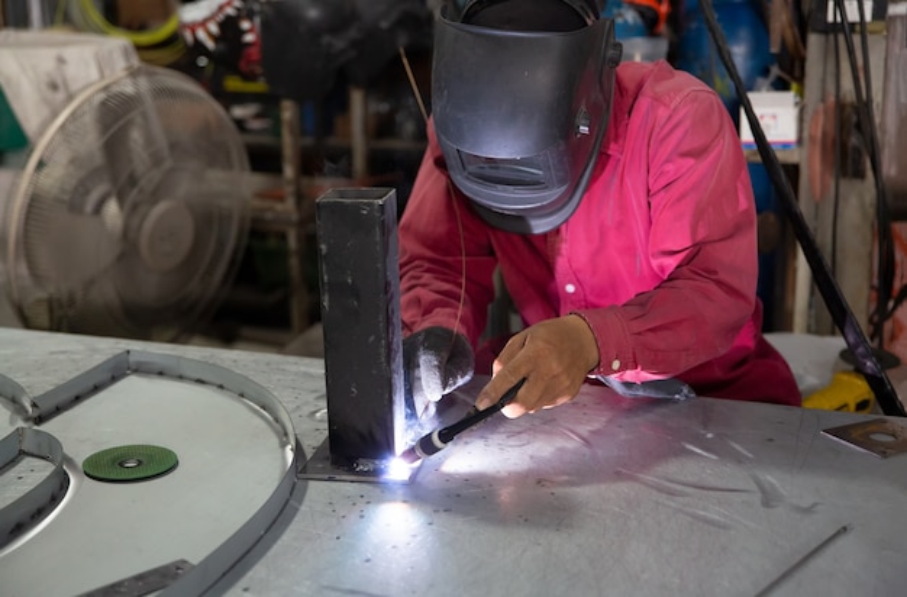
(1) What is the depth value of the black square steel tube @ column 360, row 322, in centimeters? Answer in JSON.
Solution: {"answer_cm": 155.4}
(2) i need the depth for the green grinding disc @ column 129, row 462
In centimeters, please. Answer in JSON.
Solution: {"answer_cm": 160.8}
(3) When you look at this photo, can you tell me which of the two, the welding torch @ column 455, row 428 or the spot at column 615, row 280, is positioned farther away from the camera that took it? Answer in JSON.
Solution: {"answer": "spot at column 615, row 280"}
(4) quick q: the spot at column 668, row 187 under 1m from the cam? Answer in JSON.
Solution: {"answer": false}
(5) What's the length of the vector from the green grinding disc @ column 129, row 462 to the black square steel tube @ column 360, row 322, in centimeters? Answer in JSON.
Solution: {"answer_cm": 29.2}
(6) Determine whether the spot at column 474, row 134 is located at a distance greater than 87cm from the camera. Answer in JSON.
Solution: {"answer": true}
